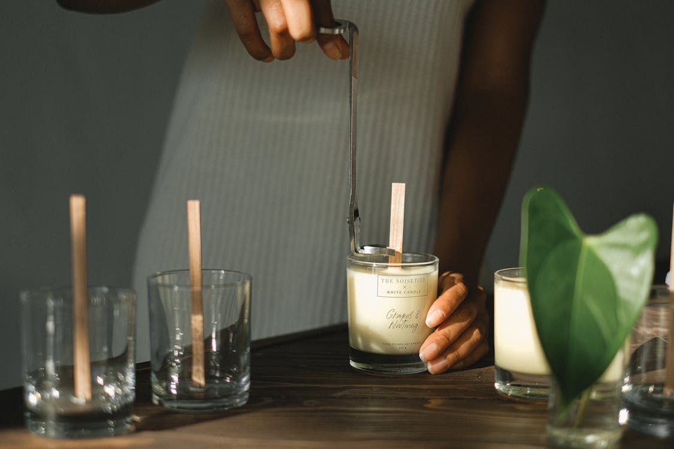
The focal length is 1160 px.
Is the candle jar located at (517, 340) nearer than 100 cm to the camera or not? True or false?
True

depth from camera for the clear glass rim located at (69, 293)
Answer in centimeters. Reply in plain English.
Relative to the camera, the clear glass rim located at (69, 293) sits at a depth of 73.1 cm.

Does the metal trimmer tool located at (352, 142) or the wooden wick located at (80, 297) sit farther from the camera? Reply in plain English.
Between the metal trimmer tool located at (352, 142) and the wooden wick located at (80, 297), the one lying at greater depth is the metal trimmer tool.

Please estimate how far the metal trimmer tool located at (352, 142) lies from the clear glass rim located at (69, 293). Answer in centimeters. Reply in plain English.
Measured point to point, the metal trimmer tool located at (352, 142) and the clear glass rim located at (69, 293) are 28.2 cm apart.

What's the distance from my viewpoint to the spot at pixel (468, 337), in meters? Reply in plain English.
The spot at pixel (468, 337) appears at a camera distance of 0.896 m.

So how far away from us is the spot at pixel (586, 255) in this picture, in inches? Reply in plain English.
The distance from the camera to the spot at pixel (586, 255) is 26.8 in.

